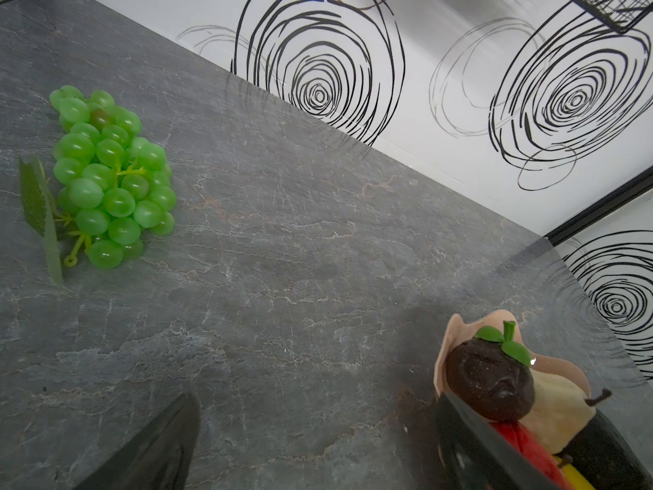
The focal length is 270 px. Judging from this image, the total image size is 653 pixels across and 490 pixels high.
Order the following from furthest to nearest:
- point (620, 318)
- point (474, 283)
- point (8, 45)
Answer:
point (620, 318) → point (474, 283) → point (8, 45)

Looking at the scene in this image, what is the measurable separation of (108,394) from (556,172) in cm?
88.7

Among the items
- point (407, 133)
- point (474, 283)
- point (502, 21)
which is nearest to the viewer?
point (474, 283)

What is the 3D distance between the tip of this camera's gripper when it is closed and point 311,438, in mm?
132

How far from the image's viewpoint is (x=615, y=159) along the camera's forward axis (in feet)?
2.141

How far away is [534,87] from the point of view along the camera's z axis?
21.40 inches

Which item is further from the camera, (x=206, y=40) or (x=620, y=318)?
(x=620, y=318)

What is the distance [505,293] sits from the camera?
0.473m

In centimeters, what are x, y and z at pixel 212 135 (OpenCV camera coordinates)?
(-14.3, -12.7, 33.9)

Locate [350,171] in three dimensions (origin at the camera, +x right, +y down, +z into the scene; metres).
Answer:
(0.039, -0.113, 0.457)

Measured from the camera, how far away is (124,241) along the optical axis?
0.187 metres

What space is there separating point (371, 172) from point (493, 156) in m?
0.341

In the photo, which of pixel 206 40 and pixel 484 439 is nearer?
pixel 484 439

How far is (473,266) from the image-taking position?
475mm

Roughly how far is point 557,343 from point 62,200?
0.650 m

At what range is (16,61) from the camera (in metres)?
0.261

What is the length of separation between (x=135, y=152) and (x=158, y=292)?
10.7 centimetres

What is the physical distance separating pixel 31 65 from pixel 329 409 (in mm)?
418

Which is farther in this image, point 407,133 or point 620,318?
point 620,318

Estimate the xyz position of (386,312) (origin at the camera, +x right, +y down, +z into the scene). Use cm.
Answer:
(6.7, 7.1, 30.9)

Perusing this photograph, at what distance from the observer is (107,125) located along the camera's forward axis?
8.48 inches

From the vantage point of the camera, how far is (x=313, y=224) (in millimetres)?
335

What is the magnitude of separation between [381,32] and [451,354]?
19.24 inches

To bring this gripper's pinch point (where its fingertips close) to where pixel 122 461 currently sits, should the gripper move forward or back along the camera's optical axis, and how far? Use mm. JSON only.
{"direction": "back", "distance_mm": 32}

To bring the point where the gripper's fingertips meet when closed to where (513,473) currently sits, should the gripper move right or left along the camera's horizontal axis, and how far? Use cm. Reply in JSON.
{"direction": "right", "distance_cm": 4.5}

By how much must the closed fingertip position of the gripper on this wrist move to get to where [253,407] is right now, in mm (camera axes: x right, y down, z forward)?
(-49, 55, 98)

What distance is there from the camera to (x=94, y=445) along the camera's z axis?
5.62 inches
